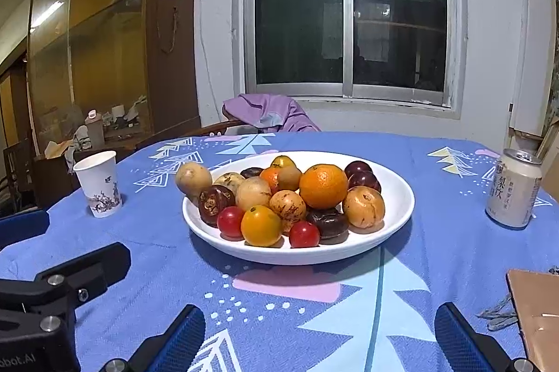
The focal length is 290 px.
Question: If this photo were mirrored side-to-side, on which side of centre would the white plate at pixel (395,190) be: right or left?
Answer: left

Question: Where, right or left, would the white plate at pixel (395,190) be in a top-bottom flipped copy of the picture?
Answer: right

